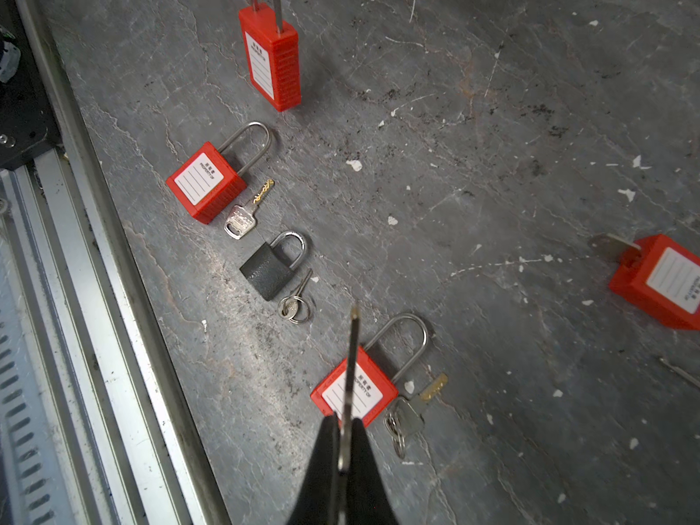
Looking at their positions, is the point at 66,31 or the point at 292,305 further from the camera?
the point at 66,31

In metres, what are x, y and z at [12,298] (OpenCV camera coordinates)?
(-0.277, 0.027, 0.234)

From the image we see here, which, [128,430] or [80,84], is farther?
[80,84]

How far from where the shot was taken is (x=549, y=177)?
0.223 metres

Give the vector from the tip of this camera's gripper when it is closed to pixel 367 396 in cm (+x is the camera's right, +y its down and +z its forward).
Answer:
(1.5, 2.9, 9.4)

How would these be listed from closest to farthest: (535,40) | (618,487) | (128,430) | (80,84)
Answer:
(618,487) < (128,430) < (535,40) < (80,84)

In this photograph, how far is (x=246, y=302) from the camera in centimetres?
22.4

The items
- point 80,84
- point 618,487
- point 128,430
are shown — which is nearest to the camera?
point 618,487

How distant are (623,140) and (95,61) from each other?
1.475 ft

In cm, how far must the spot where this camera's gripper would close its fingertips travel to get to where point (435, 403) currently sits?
13.3

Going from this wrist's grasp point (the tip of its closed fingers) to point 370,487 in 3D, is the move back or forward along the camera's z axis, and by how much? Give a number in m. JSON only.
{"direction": "back", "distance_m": 0.029}

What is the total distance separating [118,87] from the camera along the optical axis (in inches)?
10.30

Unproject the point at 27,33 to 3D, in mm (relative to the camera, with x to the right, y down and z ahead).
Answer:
(-309, -206, 275)

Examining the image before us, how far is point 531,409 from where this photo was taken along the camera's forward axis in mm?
200

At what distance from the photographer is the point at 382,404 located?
0.616ft

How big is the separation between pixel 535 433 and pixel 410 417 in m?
0.082

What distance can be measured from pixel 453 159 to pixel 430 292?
99 millimetres

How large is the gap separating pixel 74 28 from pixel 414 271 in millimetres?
383

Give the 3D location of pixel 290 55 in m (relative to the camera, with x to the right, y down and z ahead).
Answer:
(-0.038, -0.122, 0.186)

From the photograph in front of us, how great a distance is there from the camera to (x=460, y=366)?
0.207 m

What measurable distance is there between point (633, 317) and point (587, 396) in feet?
0.196

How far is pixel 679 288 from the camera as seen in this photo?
18.7 centimetres

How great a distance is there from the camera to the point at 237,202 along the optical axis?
0.236m

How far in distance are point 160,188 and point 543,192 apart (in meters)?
0.302

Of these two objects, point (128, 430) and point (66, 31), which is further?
point (66, 31)

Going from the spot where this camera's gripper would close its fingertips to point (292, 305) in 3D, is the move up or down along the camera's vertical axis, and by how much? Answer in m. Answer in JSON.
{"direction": "up", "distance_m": 0.021}

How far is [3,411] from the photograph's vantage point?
0.221m
